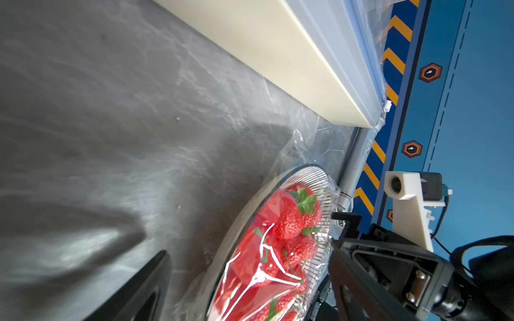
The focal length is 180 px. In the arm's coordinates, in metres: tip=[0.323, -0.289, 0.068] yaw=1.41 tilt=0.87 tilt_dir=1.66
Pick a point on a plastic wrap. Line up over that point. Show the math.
Plastic wrap: pixel (266, 270)
Going straight down, the gripper lands at: (197, 220)
Offset right in the picture ≈ 0.032 m
Offset up in the picture ≈ -0.041 m
Picture right, in the arm's axes = (cos(yaw), sin(yaw)) = (cos(1.41), sin(1.41)) = (0.160, 0.987)
Picture up, in the arm's axes = (-sin(yaw), cos(yaw)) = (-0.987, 0.160)
Move = offset right * picture right + offset up * picture up = 0.032 * (0.160, 0.987) + (-0.041) * (-0.987, 0.160) = (0.046, 0.025) m
Goal = tip + move = (0.323, -0.289) + (0.046, 0.025) = (0.369, -0.264) m
Length of the move = sqrt(0.046^2 + 0.025^2) = 0.052 m
Lined up already (within 0.02 m)? 0.052 >= 0.02, so no
